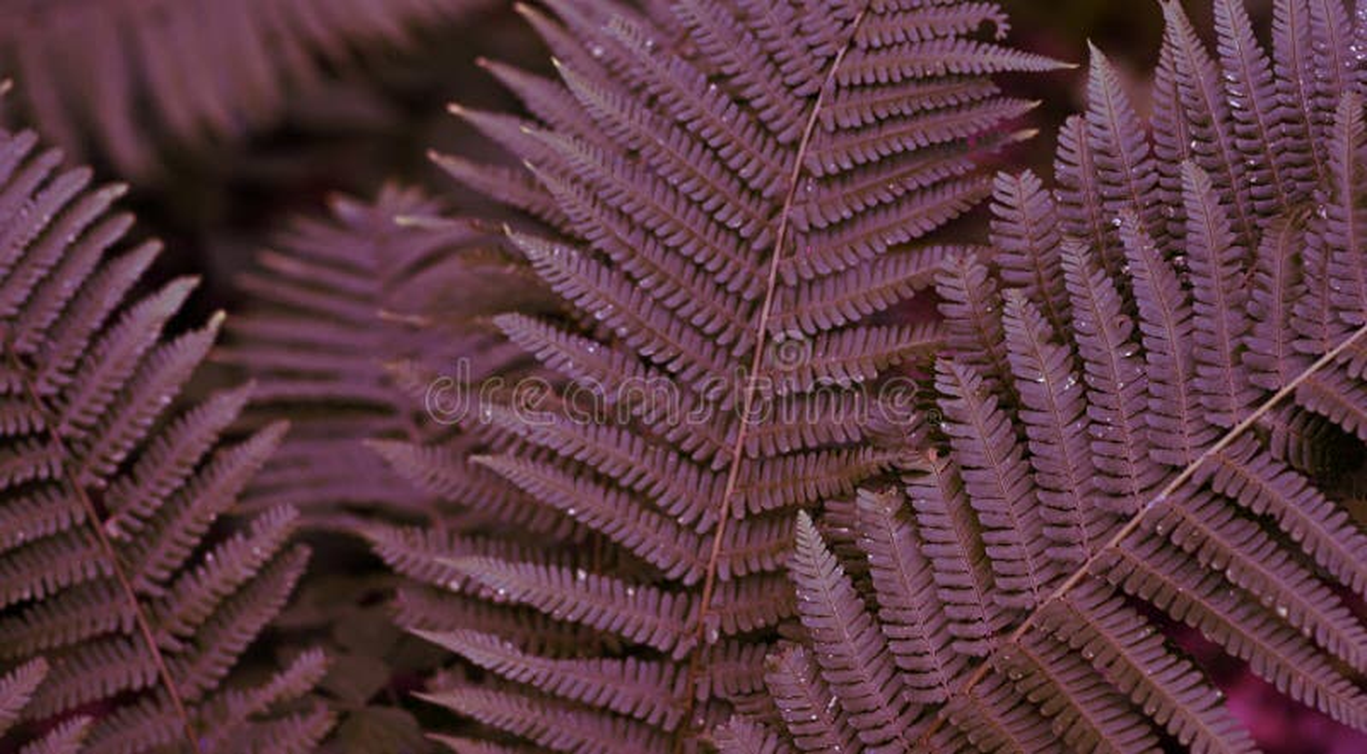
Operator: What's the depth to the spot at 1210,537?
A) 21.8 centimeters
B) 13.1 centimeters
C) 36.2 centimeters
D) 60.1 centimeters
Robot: D) 60.1 centimeters
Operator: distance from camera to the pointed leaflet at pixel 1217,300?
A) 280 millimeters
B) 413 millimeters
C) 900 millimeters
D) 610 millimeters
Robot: D) 610 millimeters
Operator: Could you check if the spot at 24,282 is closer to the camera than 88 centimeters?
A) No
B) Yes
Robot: B) Yes
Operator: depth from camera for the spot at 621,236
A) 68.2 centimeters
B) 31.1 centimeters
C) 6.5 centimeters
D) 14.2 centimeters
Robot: A) 68.2 centimeters
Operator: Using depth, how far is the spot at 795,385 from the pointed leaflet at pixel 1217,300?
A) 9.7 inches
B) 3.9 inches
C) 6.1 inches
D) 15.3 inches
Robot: C) 6.1 inches
